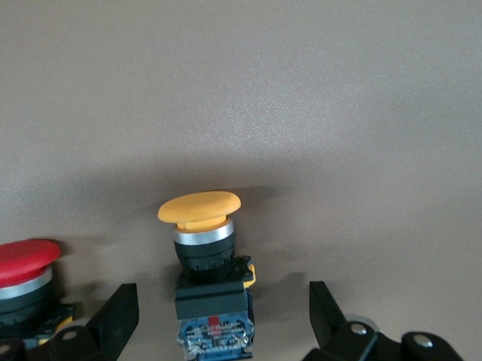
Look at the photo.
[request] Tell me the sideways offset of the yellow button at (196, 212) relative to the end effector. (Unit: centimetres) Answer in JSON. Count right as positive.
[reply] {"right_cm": -1.1}
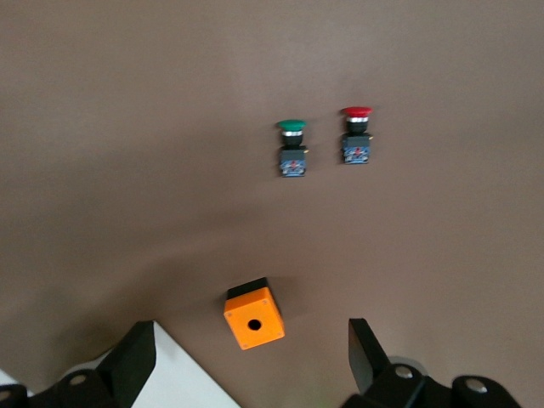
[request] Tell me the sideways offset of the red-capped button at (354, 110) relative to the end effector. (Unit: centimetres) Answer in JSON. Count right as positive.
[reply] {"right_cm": 12.4}
